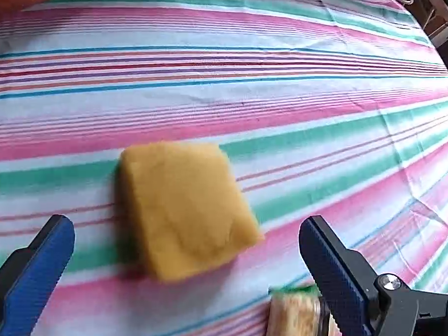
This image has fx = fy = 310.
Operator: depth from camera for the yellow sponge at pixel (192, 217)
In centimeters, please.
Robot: around 15.0 cm
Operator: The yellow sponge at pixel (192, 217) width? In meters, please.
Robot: around 0.059 m
